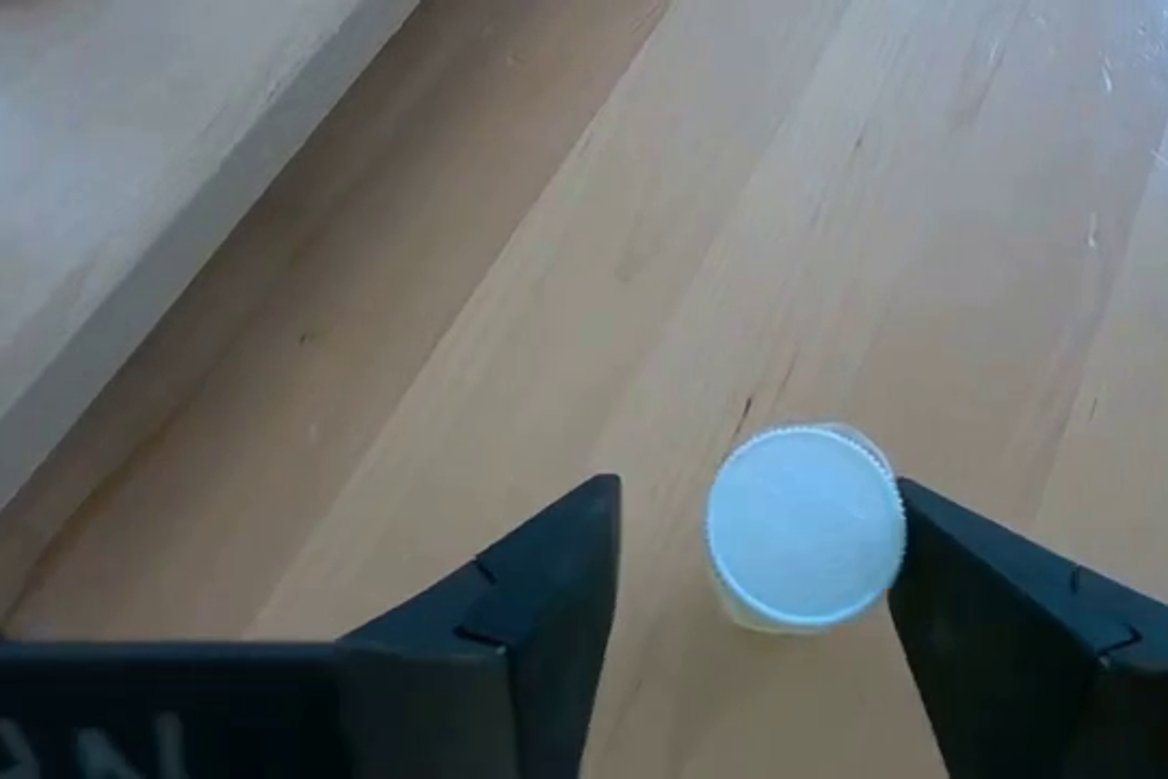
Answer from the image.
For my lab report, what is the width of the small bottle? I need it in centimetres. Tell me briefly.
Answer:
It measures about 2.6cm.
